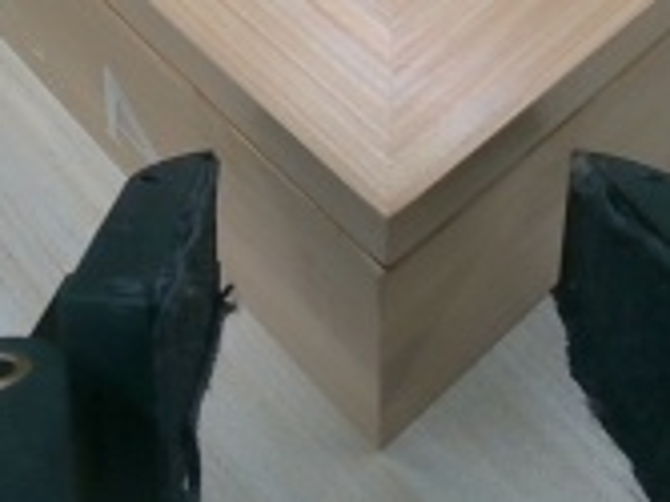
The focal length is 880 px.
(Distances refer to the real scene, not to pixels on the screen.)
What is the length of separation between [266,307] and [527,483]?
5.5 centimetres

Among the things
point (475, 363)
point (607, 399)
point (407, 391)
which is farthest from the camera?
point (475, 363)

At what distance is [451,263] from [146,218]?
4.0 centimetres

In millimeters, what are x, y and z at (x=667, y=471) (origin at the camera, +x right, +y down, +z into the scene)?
(29, 19, 79)

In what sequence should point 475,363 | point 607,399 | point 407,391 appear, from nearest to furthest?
1. point 607,399
2. point 407,391
3. point 475,363

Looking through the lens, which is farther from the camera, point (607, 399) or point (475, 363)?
point (475, 363)

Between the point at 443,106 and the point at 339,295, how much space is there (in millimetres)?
35

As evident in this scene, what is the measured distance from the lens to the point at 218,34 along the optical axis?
0.10 m

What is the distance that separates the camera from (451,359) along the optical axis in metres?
0.15

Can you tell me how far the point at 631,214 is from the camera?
82 mm

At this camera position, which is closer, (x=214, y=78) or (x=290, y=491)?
(x=214, y=78)

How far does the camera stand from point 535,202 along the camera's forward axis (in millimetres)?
103

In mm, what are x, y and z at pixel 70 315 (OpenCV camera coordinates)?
(-21, 5, 69)

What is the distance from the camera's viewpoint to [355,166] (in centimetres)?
9.1

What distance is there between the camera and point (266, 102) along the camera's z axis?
0.10m

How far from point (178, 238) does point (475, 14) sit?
45 mm

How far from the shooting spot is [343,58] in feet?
0.32

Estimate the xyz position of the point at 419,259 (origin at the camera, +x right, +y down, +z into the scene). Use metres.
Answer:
(0.010, 0.001, 0.104)

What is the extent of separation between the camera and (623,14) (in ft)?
0.32

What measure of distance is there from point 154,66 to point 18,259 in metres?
0.08

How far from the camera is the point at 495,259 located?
0.372 ft

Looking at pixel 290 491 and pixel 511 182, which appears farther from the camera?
pixel 290 491
